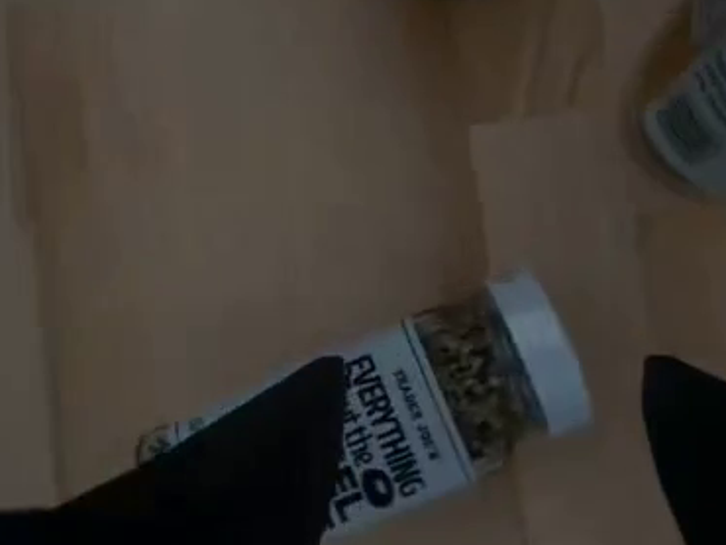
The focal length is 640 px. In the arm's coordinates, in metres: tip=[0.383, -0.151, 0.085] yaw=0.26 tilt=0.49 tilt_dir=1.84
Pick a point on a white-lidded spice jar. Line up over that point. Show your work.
White-lidded spice jar: at (397, 418)
Where the gripper would land: (485, 382)
Gap right in the image ≈ -0.021 m
Gap up in the image ≈ -0.009 m
Image right, in the arm's axes = (cos(yaw), sin(yaw)) = (cos(0.26), sin(0.26)) = (0.966, 0.257)
Image up, in the arm's axes = (-sin(yaw), cos(yaw)) = (-0.257, 0.966)
Move = gap right × image right + gap up × image up = -0.021 × (0.966, 0.257) + (-0.009) × (-0.257, 0.966) = (-0.018, -0.014) m
Goal = tip + move = (0.383, -0.151) + (-0.018, -0.014) = (0.365, -0.165) m
Distance to move = √((-0.018)² + (-0.014)²) = 0.023 m
Lined up before moving (within 0.02 m)? 0.023 ≥ 0.02, so no
